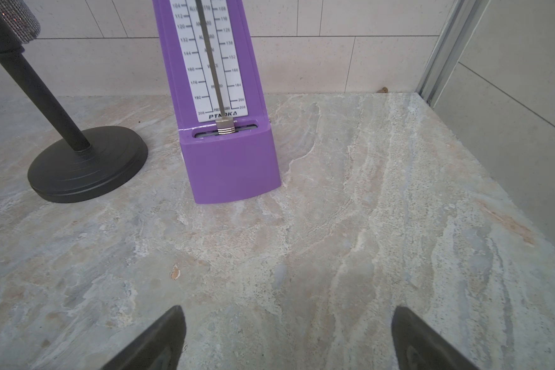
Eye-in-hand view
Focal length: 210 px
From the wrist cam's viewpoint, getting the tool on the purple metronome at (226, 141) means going up.
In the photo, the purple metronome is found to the left of the gripper.
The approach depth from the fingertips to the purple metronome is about 0.129m.
